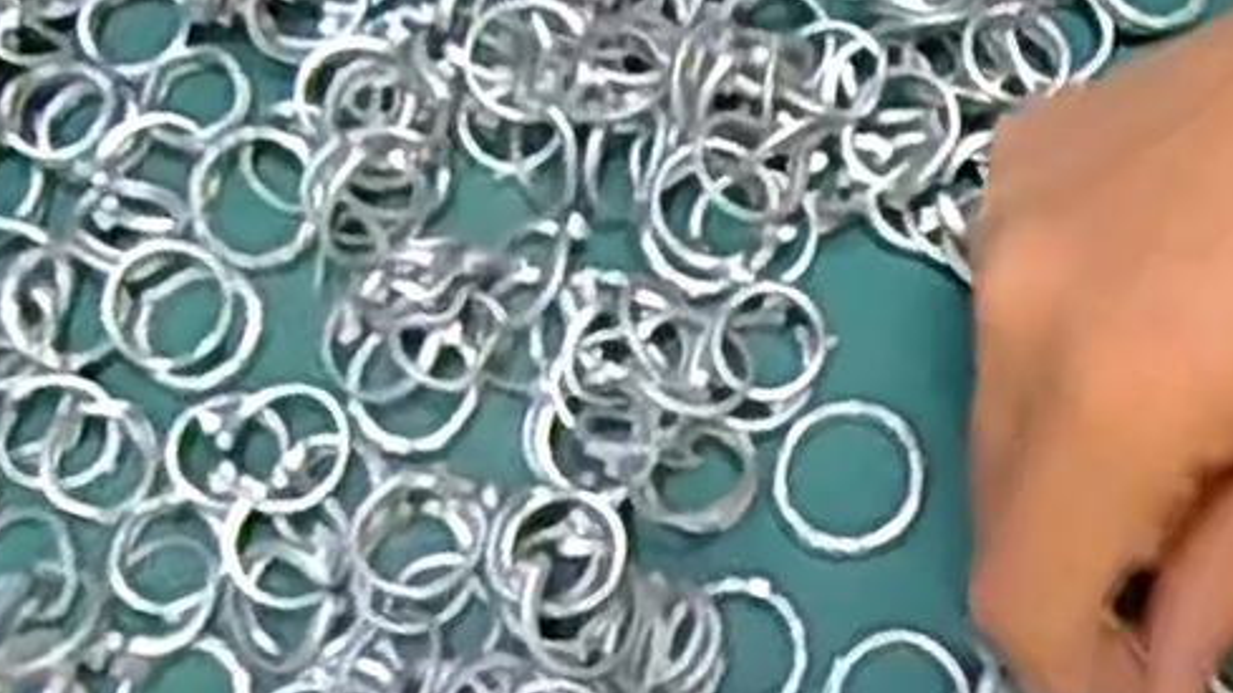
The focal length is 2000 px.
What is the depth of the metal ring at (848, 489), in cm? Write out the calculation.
Opposite edges: (845, 399), (845, 559)
True span ≈ 2.6 cm
Apparent span = 559 − 399 = 160 px
Distance = focal length × true span ÷ apparent span = 2000 × 2.6 ÷ 160 = 32.5 cm
